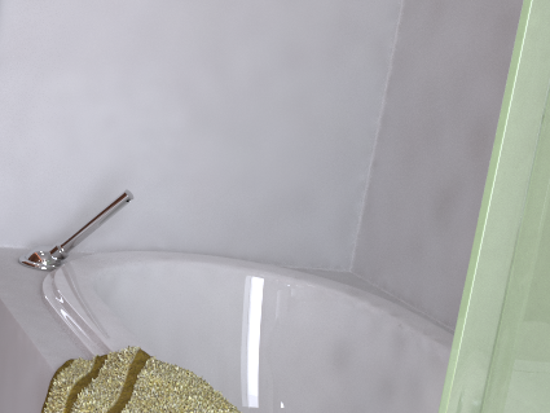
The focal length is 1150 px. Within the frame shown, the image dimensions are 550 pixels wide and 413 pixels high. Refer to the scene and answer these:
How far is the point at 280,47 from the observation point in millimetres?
2859

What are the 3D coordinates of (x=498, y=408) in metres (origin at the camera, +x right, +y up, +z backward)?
(0.19, -0.17, -1.01)

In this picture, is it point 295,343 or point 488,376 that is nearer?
point 488,376

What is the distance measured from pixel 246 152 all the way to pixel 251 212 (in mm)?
160

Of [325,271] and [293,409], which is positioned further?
[325,271]

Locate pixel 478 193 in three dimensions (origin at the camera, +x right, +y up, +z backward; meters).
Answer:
(0.47, 0.03, -2.64)

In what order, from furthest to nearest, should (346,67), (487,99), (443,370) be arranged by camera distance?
(346,67) → (487,99) → (443,370)

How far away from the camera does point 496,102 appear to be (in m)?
2.61

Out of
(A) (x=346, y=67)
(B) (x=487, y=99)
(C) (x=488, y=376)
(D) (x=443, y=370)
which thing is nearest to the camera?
(C) (x=488, y=376)

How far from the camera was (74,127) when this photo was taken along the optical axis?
2.67 m

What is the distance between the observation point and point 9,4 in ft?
8.33

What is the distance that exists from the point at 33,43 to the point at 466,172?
1045mm

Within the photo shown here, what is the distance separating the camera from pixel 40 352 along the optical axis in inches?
78.5

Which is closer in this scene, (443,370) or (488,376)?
(488,376)

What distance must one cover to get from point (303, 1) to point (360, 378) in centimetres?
94

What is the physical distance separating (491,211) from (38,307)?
143 centimetres

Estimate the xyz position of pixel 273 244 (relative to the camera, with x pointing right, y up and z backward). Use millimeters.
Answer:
(-4, -96, -2980)

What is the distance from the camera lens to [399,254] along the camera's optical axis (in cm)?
291

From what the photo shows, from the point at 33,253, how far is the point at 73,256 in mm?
161

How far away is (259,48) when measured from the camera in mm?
2834

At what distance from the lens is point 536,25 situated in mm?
967

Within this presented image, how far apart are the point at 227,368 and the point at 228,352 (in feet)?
0.12

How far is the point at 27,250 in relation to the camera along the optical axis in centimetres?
268
